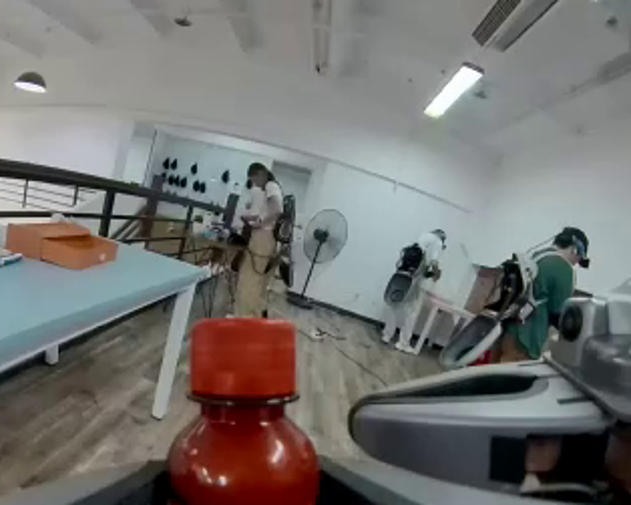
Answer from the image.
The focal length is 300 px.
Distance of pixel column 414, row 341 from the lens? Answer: 4.290 meters.
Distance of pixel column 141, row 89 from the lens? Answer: 4.212 meters.
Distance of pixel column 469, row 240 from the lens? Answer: 4.838 meters.
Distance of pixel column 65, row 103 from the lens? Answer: 3.979 meters.
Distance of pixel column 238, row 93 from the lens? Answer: 4.408 meters.
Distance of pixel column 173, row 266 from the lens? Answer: 1.032 meters.
